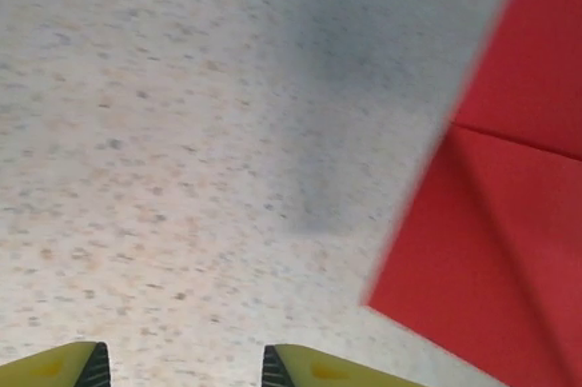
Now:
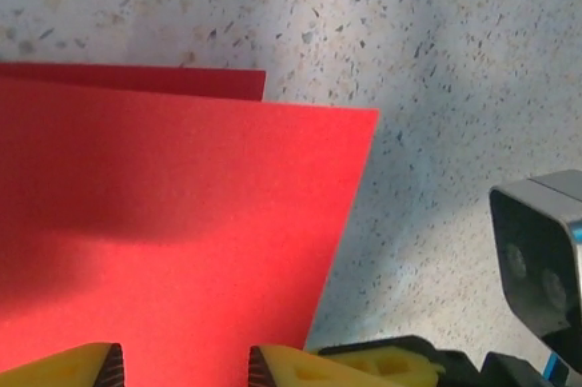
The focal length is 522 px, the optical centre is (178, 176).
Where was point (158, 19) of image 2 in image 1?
[232, 26]
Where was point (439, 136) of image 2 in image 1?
[391, 117]
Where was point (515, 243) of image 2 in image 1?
moved
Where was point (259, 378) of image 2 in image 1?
on the gripper
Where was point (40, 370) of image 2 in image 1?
on the gripper
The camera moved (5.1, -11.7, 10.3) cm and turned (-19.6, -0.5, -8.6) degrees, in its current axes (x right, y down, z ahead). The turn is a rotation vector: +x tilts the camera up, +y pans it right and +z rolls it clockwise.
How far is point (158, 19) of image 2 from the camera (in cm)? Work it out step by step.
In image 1: (232, 26)
Lens distortion: small
Corrected for the turn = (232, 26) rotated by (19.6, 0.5, 8.6) degrees = (288, -185)
Disparity in y = -185 - 19 = -204 px
Pixels from centre = -185 - 176 = -361 px
Depth = (focal length * move down - pixels from centre * move ahead) / disparity = (522 * (-11.7) - (-361) * 10.3) / (-204) = (-6107.4 - (-3718.3)) / (-204) = -2389.1 / (-204) = 11.7 cm
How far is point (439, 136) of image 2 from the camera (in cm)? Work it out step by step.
In image 1: (391, 117)
Lens distortion: small
Corrected for the turn = (391, 117) rotated by (19.6, 0.5, 8.6) degrees = (438, -41)
Disparity in y = -41 - 136 = -177 px
Pixels from centre = -41 - 176 = -217 px
Depth = (focal length * move down - pixels from centre * move ahead) / disparity = (522 * (-11.7) - (-217) * 10.3) / (-177) = (-6107.4 - (-2235.1)) / (-177) = -3872.3 / (-177) = 21.9 cm
